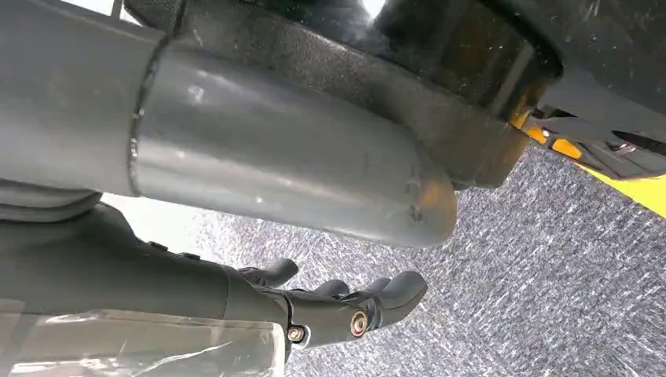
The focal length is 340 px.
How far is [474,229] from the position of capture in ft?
2.164

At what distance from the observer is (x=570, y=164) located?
0.558m

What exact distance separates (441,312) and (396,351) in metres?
0.140

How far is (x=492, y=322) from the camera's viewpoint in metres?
0.600

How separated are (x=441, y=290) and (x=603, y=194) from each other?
32.0 centimetres

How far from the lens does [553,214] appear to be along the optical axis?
56.8 cm

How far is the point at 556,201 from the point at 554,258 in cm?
9.6

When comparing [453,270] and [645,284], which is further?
[453,270]

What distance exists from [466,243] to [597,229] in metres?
0.210

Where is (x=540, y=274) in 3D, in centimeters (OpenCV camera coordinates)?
(34.5, 13.9, 56.1)

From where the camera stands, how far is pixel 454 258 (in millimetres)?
675

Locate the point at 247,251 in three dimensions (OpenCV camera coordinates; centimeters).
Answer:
(-26.3, 18.6, 104.1)

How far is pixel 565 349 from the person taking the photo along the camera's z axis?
20.26 inches

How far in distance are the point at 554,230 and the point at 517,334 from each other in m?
0.186

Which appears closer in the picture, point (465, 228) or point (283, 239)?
point (465, 228)

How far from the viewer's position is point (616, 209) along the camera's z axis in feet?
1.665

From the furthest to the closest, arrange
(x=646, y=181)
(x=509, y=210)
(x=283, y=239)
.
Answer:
(x=283, y=239)
(x=509, y=210)
(x=646, y=181)

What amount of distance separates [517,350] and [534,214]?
0.758ft

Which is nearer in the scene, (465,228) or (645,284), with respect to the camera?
(645,284)

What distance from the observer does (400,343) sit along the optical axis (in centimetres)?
71.7

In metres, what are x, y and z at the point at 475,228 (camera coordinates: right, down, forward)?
(0.276, 0.072, 0.659)

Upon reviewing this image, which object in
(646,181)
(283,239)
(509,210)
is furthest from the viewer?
(283,239)

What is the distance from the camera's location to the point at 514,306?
1.898 ft
